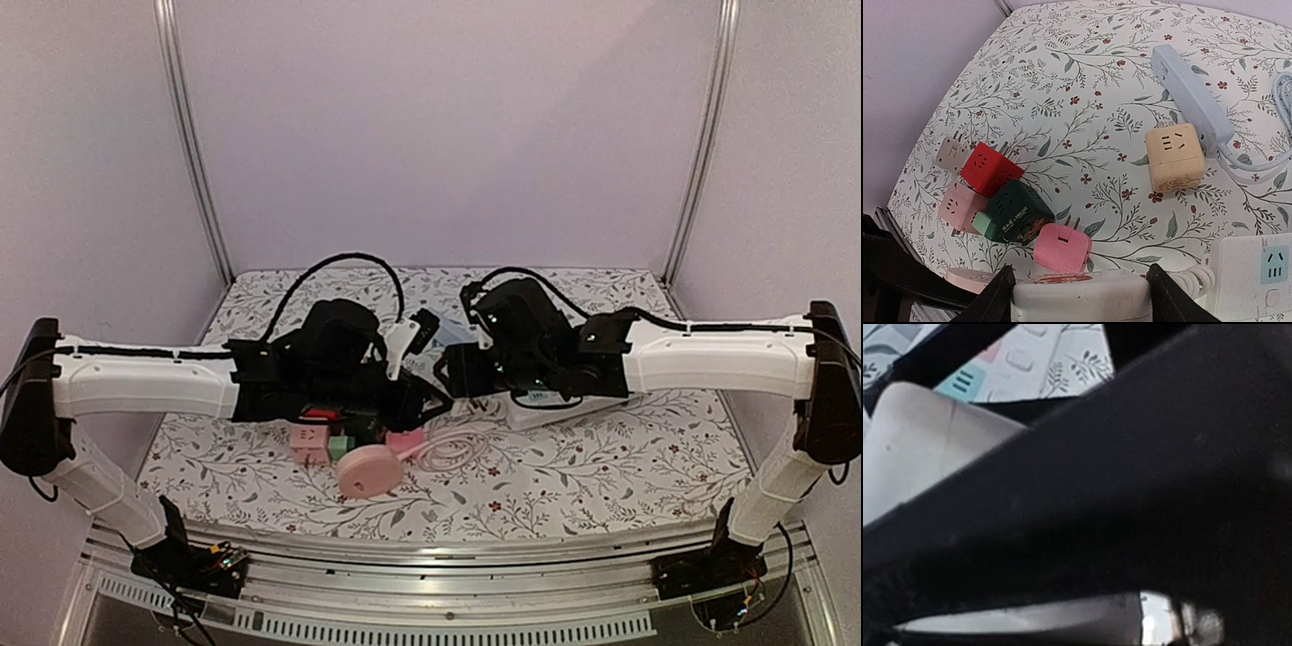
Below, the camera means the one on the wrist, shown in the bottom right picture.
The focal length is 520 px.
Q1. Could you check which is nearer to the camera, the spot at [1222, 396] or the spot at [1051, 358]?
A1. the spot at [1222, 396]

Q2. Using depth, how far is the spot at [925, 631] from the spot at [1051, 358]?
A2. 34.8 centimetres

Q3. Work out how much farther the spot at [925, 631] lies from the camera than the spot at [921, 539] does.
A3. 2.3 centimetres

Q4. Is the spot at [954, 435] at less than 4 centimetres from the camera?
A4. no

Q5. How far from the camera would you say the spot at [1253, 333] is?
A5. 4.2 centimetres

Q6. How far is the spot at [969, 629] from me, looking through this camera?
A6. 7.5 centimetres

